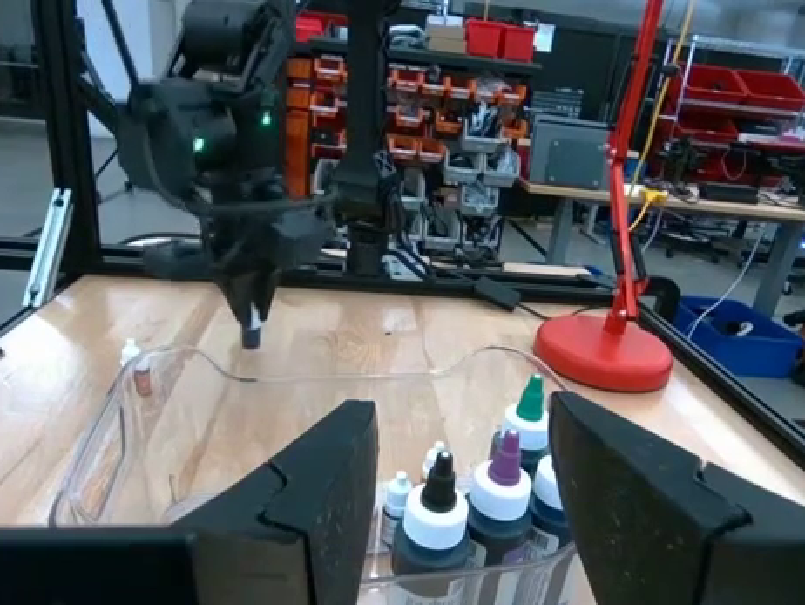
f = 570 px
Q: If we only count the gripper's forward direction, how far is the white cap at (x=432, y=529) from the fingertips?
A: The fingertips would draw level with the white cap at (x=432, y=529) after a forward move of 9.6cm.
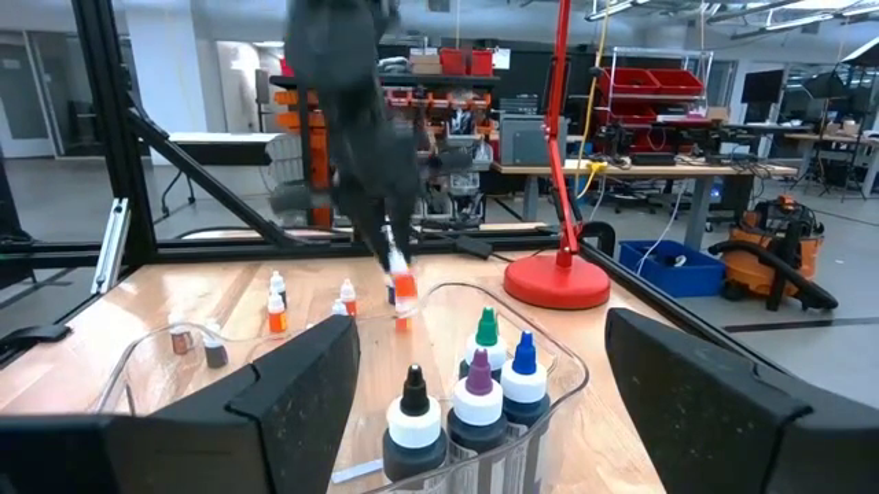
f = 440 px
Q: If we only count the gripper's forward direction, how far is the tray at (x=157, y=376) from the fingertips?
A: The fingertips would draw level with the tray at (x=157, y=376) after a forward move of 24.9cm.
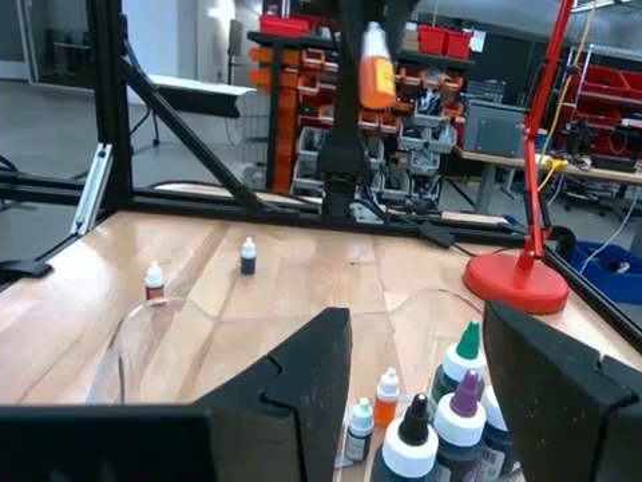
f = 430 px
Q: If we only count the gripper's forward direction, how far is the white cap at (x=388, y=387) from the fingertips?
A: The fingertips would draw level with the white cap at (x=388, y=387) after a forward move of 19.2cm.
